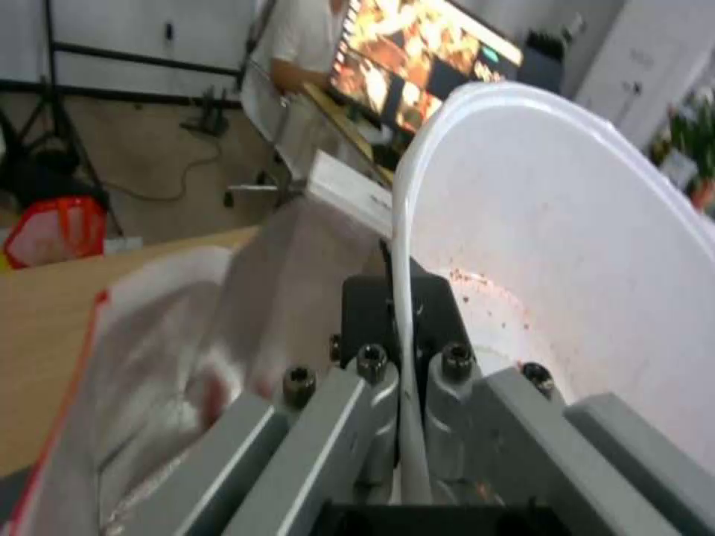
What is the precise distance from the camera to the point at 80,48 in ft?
7.364

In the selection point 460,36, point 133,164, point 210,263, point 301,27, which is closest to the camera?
point 210,263

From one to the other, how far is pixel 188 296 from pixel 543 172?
254 mm

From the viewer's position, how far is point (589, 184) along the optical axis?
0.202 m

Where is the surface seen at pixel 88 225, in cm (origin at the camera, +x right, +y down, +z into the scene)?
(-101.0, -12.9, 135.2)

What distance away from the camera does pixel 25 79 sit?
2.191 meters

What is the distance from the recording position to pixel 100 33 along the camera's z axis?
2308 millimetres

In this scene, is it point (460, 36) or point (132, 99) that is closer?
point (460, 36)

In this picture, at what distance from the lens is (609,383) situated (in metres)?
0.216

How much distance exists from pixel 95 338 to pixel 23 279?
0.460m

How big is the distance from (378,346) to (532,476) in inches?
1.71

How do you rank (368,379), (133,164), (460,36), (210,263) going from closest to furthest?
(368,379), (210,263), (460,36), (133,164)

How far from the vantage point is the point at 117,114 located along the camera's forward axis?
2412mm

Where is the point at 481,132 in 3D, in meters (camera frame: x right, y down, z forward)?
(0.065, -0.053, 0.187)

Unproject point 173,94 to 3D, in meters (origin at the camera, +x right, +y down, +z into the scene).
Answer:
(-1.384, -0.999, 2.720)

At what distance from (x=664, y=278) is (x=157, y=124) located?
2.920 meters

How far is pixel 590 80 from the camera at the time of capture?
413.4cm

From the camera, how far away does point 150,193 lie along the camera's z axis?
206.5 cm

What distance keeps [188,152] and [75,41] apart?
803 millimetres

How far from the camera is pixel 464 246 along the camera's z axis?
221mm

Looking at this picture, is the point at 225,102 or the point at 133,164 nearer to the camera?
the point at 133,164

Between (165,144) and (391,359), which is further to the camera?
(165,144)

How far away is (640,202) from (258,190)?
245.1cm
